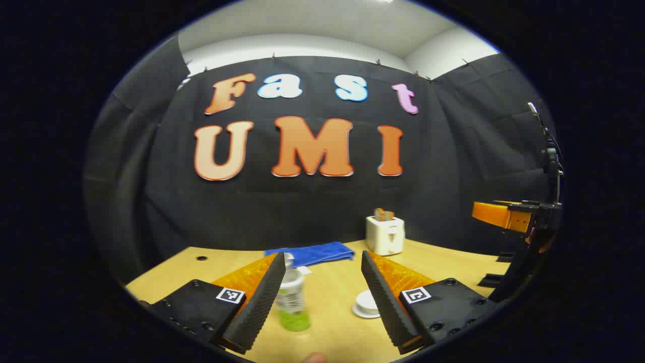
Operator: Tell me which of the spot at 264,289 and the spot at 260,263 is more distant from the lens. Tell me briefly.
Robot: The spot at 260,263 lies farther out.
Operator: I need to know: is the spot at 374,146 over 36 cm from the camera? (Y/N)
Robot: Y
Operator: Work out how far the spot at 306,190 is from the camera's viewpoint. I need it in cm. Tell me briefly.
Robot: The depth is 65.1 cm.
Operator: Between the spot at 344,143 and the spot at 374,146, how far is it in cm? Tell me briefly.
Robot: About 14.6 cm.
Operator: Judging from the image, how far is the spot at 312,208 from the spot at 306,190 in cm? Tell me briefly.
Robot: Around 9.0 cm.
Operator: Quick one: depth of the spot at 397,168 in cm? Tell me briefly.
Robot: About 71.7 cm.
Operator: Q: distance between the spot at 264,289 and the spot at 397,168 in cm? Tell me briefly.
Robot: Around 77.4 cm.
